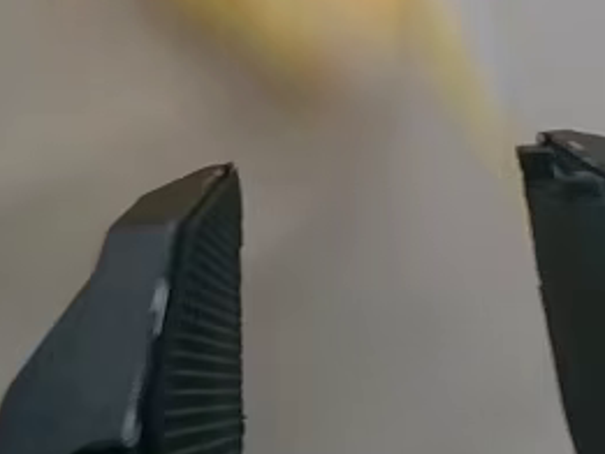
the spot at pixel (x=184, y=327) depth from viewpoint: 3.0in
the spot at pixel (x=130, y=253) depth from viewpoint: 3.0in
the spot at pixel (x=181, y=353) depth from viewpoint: 2.9in
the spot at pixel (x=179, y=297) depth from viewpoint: 3.0in
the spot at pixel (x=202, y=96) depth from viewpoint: 8.1in
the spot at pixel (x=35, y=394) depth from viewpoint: 2.7in
